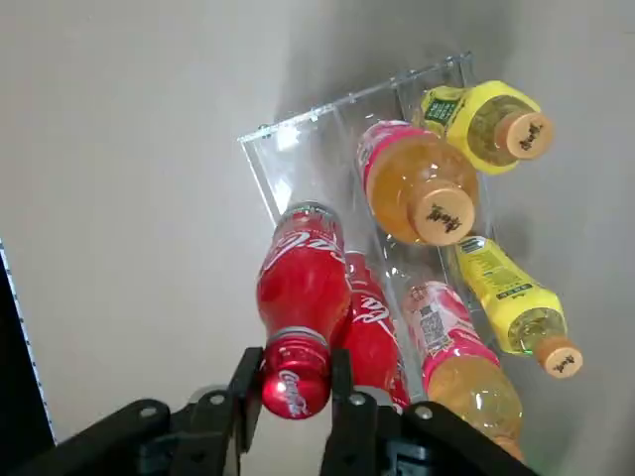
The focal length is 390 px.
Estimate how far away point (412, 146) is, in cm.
22.1
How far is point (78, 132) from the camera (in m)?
0.471
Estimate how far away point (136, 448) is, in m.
0.096
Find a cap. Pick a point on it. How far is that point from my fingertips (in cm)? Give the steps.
Where the fingertips would meet: at (298, 368), depth ≈ 15.6 cm
Cap: at (440, 207), depth ≈ 18.0 cm
Forward = object depth − fingertip depth = 18.0 − 15.6 = 2.4 cm
Right of the fingertips ≈ 6.5 cm
Down from the fingertips ≈ -6.7 cm
Total distance = √(forward² + right² + down²) = √(2.4² + 6.5² + (-6.7)²) = 9.6 cm
